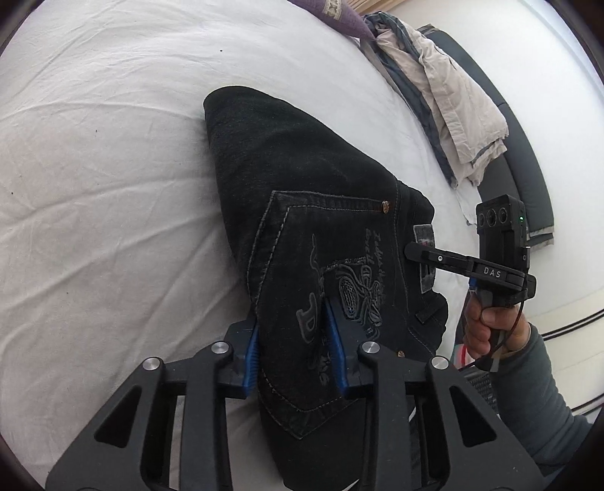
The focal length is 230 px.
Range to the point at 318,237?

119 mm.

What's the camera's distance to the point at 244,216?

107 mm.

Can you tell how far the point at 435,193 is from the camera?

439 mm.

